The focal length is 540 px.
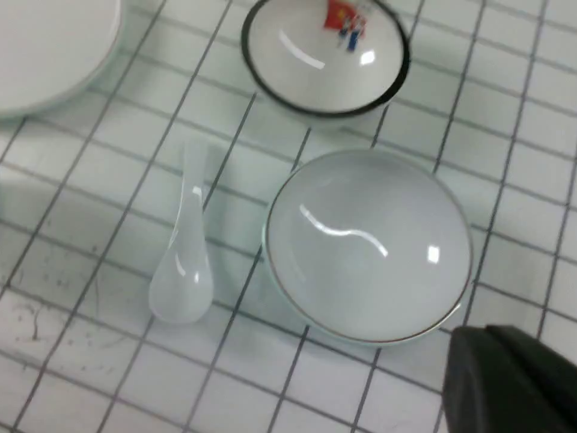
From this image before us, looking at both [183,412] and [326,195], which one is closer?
[183,412]

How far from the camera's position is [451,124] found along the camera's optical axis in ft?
1.397

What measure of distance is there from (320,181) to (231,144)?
0.242ft

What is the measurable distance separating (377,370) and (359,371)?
0.040 feet

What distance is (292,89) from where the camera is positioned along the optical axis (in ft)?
1.319

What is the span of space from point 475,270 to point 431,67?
0.171 meters

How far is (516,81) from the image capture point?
44.6cm

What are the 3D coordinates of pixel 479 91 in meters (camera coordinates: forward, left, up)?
(0.439, -0.153, 0.100)

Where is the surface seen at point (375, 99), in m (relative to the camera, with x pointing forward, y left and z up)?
(0.368, -0.058, 0.079)

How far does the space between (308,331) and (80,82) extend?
0.786ft

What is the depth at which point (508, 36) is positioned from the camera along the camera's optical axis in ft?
1.519

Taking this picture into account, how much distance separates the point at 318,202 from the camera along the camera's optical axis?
388 mm

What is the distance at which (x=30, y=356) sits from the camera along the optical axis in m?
0.342

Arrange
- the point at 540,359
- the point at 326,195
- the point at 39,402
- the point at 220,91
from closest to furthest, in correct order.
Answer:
the point at 540,359 → the point at 39,402 → the point at 326,195 → the point at 220,91

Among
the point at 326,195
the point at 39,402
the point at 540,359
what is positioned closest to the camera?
the point at 540,359

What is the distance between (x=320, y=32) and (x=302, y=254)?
17.5 centimetres

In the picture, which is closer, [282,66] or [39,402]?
[39,402]

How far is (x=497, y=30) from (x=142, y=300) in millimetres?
362

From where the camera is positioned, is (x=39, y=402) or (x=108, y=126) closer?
(x=39, y=402)

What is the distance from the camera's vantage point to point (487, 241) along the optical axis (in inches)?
15.43

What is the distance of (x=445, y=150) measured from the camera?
41.6 centimetres

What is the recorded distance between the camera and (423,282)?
37.1 cm

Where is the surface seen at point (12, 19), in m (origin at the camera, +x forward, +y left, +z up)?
(0.417, 0.208, 0.149)
